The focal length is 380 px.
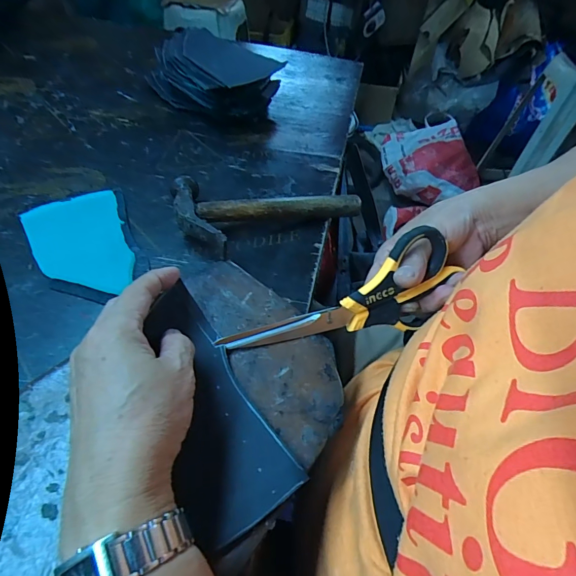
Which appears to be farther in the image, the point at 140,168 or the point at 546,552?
the point at 140,168

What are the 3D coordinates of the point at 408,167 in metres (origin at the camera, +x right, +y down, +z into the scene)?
(0.460, -0.462, 1.461)

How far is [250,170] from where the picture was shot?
1.462 ft

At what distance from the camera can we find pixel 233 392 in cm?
25.4

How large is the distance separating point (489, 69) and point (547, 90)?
0.245 metres

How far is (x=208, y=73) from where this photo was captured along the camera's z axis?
456mm

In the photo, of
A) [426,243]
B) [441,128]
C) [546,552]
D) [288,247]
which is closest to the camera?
[546,552]

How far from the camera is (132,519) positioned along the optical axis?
15.9cm

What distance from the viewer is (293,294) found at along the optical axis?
1.105 feet

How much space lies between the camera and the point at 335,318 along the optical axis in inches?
11.42

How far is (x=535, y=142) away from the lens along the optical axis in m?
1.282

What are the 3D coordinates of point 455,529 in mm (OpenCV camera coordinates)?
(59, 86, 136)

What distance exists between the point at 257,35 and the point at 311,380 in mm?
1989

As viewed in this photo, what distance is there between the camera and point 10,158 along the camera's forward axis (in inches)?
16.90

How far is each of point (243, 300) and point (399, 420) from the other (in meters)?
0.148

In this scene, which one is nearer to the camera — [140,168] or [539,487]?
[539,487]

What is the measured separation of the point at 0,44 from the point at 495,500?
818mm

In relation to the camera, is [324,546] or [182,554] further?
[324,546]

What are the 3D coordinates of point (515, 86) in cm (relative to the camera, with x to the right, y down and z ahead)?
(93.3, -82.3, 156.5)

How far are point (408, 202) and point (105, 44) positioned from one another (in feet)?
3.791

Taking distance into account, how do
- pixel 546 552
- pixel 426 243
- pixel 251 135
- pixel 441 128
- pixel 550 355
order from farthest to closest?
pixel 441 128, pixel 251 135, pixel 426 243, pixel 550 355, pixel 546 552

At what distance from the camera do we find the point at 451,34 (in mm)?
1592

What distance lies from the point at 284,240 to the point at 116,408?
0.237 m
